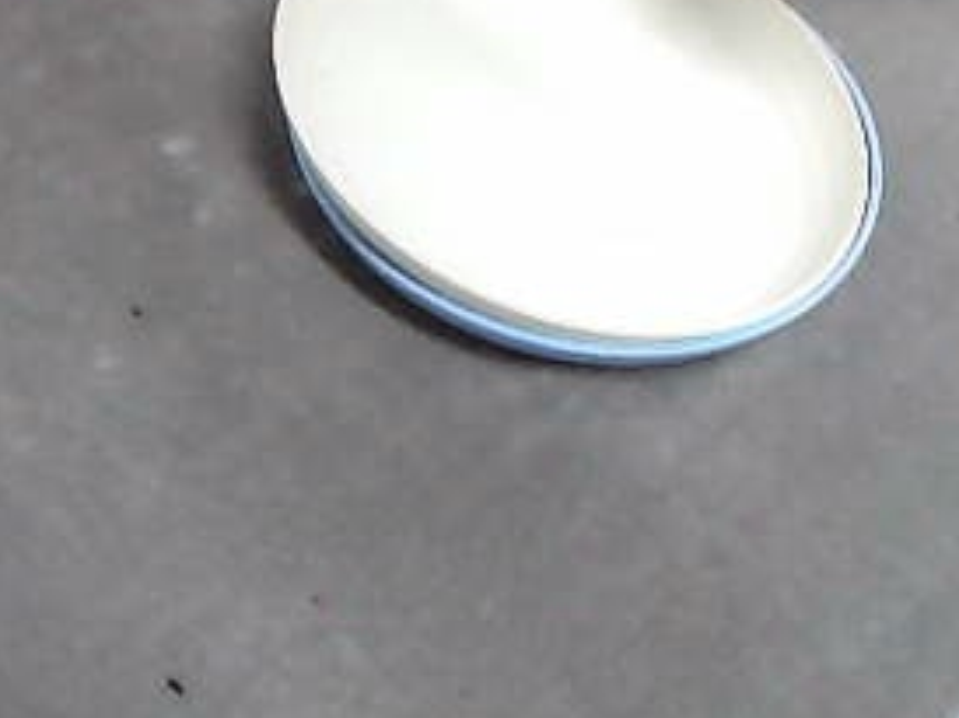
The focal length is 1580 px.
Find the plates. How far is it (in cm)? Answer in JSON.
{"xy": [579, 113], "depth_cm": 55.2}
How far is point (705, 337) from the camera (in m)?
0.491
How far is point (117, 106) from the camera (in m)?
0.524
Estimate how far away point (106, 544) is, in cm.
42.8
